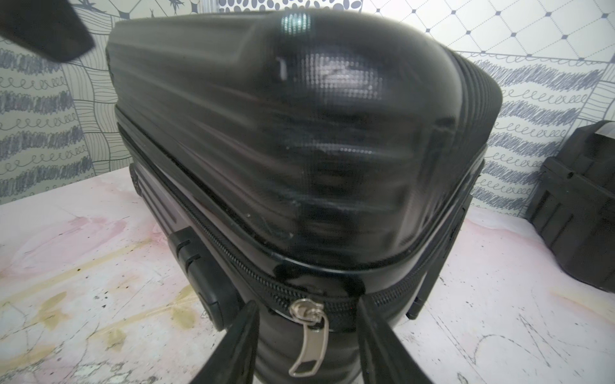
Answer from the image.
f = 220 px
<question>Which is farther away in this picture, the spot at <337, 317> or the spot at <537, 288>?</question>
<answer>That's the spot at <537, 288>.</answer>
<question>Work out how far the spot at <282, 37> is from the camera's viewpoint. No need to be exact.</question>
<answer>Its depth is about 6 centimeters.</answer>
<question>What distance is the spot at <519, 75> from the camera at? No need to be exact.</question>
<answer>The depth is 39 centimeters.</answer>
<question>Which of these two is further from the camera: the spot at <153, 67>, the spot at <233, 341>?</question>
<answer>The spot at <153, 67>.</answer>
<question>Give me the range from the camera to the spot at <239, 180>. No need to be exact.</question>
<answer>Looks like 9 centimeters.</answer>
<question>Can you estimate how far the spot at <239, 180> is from the spot at <233, 341>? No need to be exact.</question>
<answer>Close to 5 centimeters.</answer>
<question>need distance the spot at <537, 288> to the spot at <519, 75>
No need to be exact.</question>
<answer>34 centimeters</answer>
